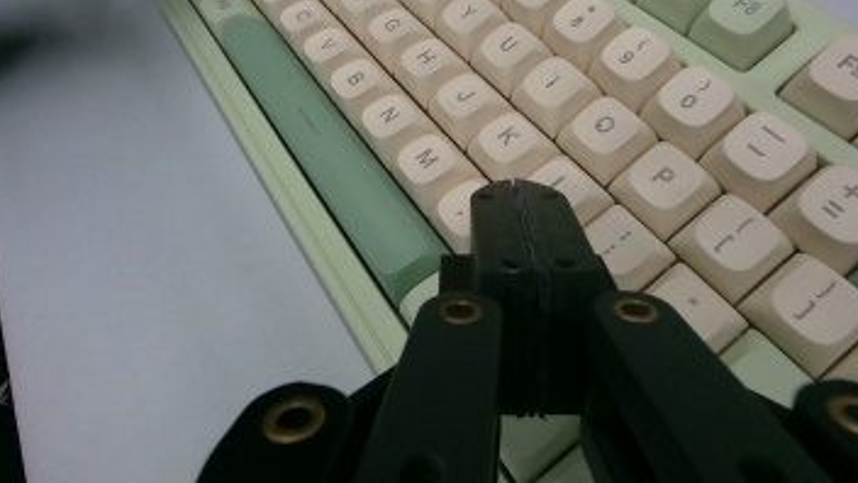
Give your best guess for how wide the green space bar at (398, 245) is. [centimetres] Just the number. 1.7
